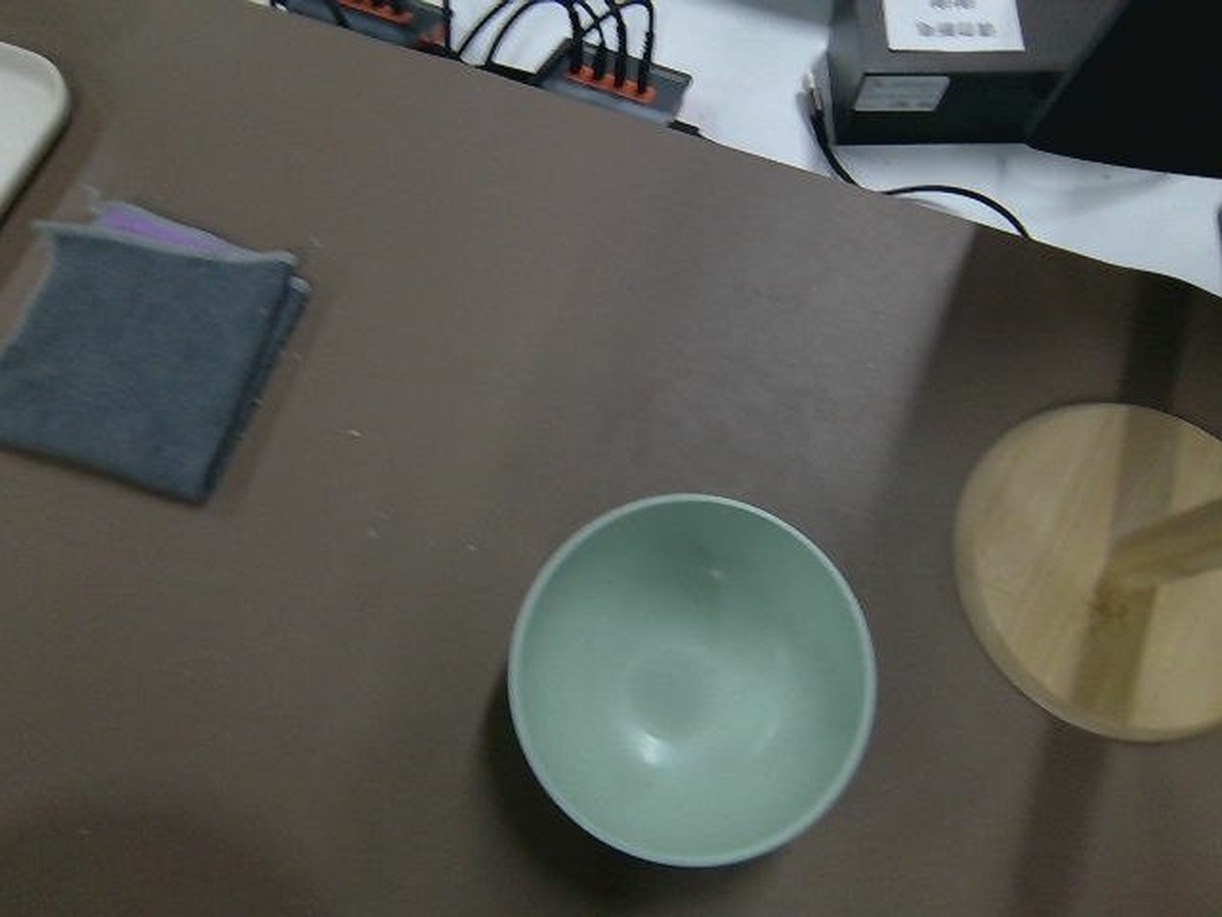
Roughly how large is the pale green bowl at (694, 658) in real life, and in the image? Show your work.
Actual size ≈ 13.3 cm
Edge pixels: (692, 495), (692, 864)
Size in the image = 864 - 495 = 369 px
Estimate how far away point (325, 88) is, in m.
0.472
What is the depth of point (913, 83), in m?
0.541
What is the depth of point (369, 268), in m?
0.439
